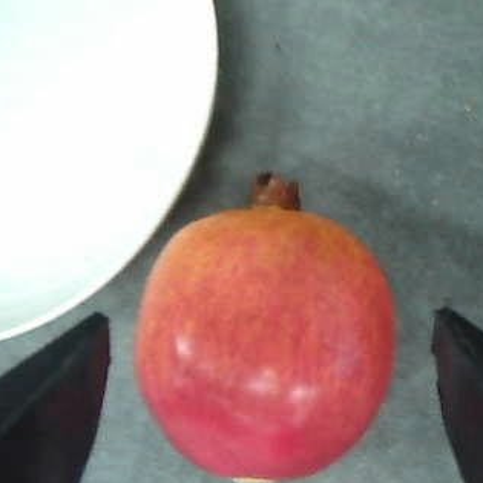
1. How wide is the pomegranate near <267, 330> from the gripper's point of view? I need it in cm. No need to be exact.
7 cm
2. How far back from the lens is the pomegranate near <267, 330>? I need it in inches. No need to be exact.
7 in
